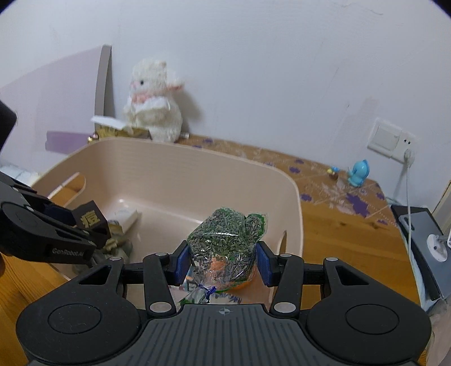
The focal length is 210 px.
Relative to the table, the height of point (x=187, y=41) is 0.271m.
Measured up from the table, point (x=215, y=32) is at 0.297m.
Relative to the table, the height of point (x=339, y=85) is 0.219m.
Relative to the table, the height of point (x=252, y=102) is 0.119m.
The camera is 0.241m above the table.
